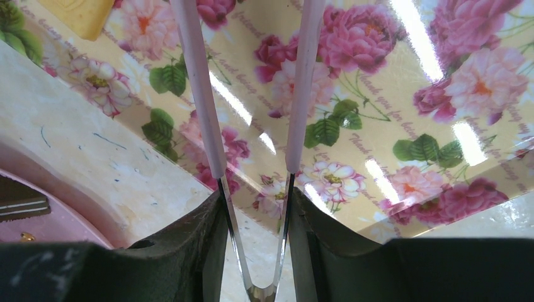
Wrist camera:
Q: Give the along-axis distance from the fingertip plane to the yellow cake slice at x=82, y=14. A rough figure will do. Reply in plain English.
A: The along-axis distance from the fingertips to the yellow cake slice at x=82, y=14 works out to 51 millimetres.
Q: In this image, is the brown cake slice at x=22, y=202 less than 100 millimetres from the tips of the fingers? (Y/N)
A: N
Q: Q: lateral offset of the yellow cake slice at x=82, y=14 from the end effector's fingertips. A rough figure will do. Reply in plain English.
A: Taken left-right from the claw, the yellow cake slice at x=82, y=14 is located 83 millimetres to the left.
